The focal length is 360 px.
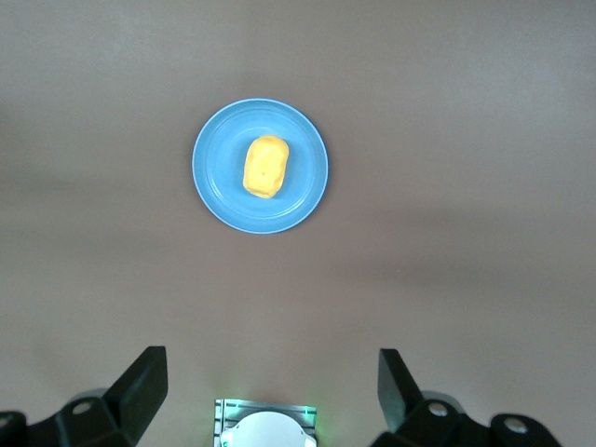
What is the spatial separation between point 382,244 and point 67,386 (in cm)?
64.5

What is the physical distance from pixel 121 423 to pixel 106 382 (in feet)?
2.242

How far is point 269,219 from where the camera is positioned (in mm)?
565

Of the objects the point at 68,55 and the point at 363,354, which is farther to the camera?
the point at 363,354

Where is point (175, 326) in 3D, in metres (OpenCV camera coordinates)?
(-0.221, 0.180, 0.637)

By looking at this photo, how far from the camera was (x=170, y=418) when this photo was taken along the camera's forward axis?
0.701m

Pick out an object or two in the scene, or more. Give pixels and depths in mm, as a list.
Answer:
- plate [219, 182]: 551 mm
- potato [265, 167]: 499 mm

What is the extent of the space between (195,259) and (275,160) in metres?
0.225

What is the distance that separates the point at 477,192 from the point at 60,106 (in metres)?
0.643

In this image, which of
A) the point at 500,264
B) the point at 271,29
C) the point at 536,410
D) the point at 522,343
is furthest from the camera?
the point at 536,410

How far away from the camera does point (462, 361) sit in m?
0.658

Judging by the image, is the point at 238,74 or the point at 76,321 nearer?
the point at 238,74

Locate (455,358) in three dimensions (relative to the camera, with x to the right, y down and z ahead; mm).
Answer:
(285, 246, 655)

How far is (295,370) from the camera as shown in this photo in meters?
0.664

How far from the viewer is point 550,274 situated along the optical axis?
60.4 centimetres

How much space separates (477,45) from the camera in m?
0.498

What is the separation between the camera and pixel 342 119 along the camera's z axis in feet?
1.738

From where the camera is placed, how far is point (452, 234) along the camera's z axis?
0.583 m
